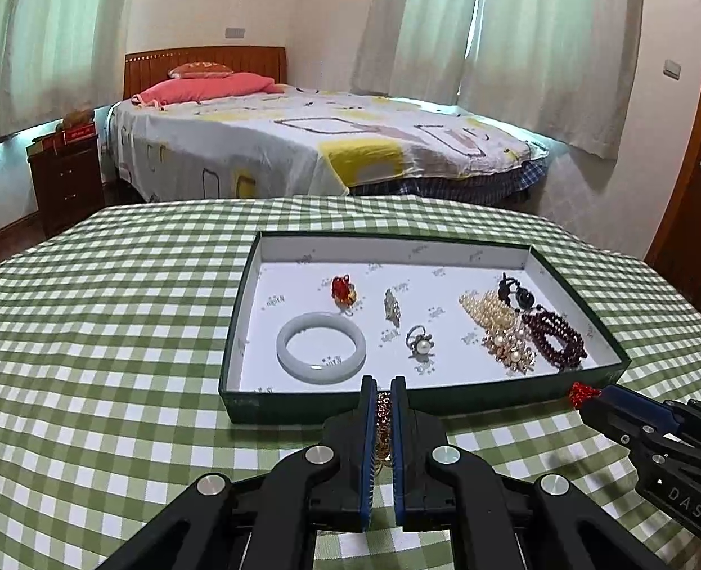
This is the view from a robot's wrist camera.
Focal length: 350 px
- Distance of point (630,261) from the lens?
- About 515 mm
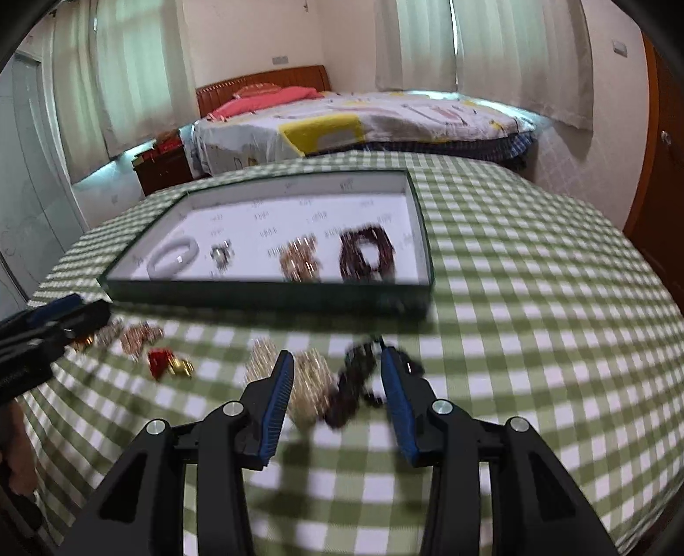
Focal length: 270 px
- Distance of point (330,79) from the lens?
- About 2328 mm
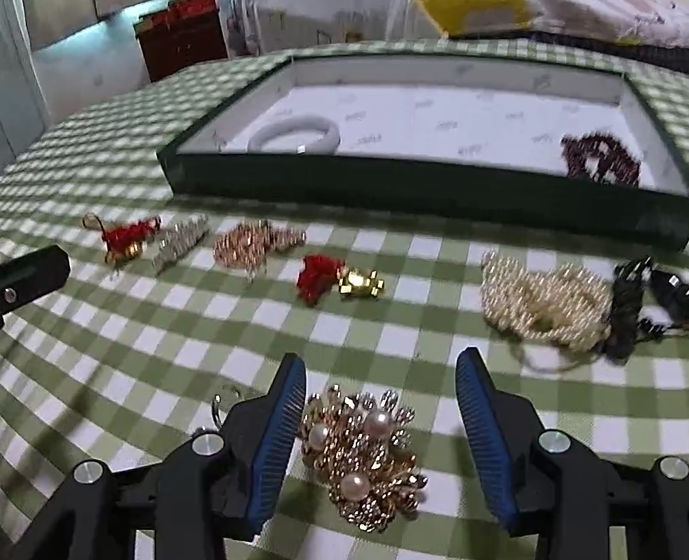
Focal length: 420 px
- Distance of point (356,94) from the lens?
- About 367 mm
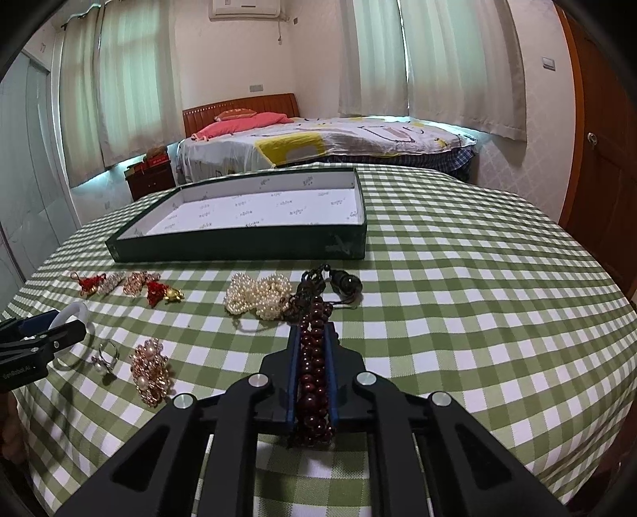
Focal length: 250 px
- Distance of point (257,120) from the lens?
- About 1954 mm
